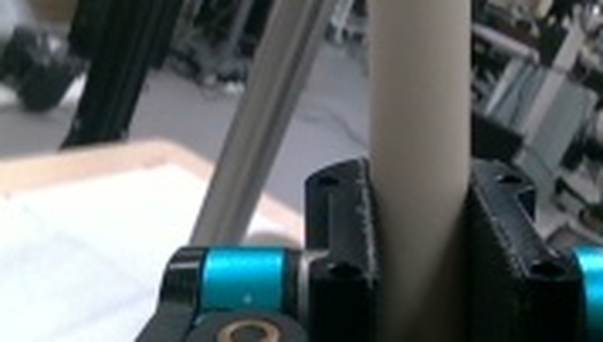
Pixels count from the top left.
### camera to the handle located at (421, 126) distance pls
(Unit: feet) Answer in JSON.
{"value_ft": 0.3}

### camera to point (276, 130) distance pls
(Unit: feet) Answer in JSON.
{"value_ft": 0.8}

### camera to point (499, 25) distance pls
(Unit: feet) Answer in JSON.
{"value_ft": 13.3}

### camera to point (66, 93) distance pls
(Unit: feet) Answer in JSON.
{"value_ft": 7.6}

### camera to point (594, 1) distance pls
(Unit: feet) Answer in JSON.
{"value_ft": 9.8}

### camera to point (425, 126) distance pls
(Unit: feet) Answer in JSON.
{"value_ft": 0.3}

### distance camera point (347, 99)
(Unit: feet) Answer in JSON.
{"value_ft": 12.5}

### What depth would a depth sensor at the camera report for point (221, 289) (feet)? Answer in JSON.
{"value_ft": 0.3}

